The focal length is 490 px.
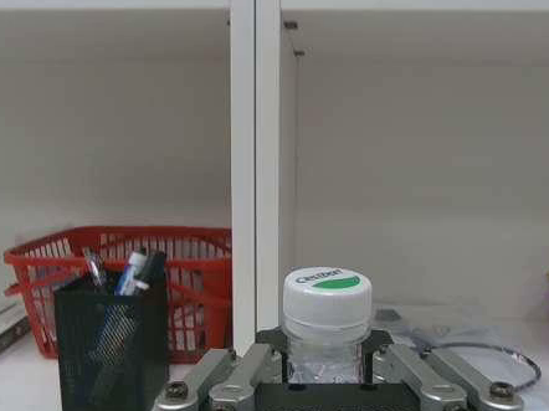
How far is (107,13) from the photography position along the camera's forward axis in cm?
39.4

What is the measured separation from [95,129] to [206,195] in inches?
6.55

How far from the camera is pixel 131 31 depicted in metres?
0.456

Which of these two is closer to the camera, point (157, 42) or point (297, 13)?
point (297, 13)

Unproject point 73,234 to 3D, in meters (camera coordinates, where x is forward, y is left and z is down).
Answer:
(0.621, 0.252, 0.037)

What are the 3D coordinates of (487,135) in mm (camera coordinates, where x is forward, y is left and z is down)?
(593, -264, -86)

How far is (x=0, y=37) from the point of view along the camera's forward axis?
49.4 cm

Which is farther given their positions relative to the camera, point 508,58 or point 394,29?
point 508,58

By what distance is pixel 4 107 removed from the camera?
2.127 ft

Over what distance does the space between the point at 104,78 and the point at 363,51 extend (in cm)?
32.6

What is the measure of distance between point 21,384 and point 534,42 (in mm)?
586

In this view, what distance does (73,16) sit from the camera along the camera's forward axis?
40.5 centimetres

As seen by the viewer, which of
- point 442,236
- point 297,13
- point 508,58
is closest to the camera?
point 297,13

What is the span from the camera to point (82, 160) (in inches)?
25.48

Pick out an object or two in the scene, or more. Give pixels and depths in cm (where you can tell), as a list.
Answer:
- red basket (173,265): 46.0 cm
- small clear jar (328,296)
- black mesh holder (111,352)

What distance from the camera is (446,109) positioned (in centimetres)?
59.4

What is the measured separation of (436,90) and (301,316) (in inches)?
19.32

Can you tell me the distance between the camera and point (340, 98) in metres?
0.604
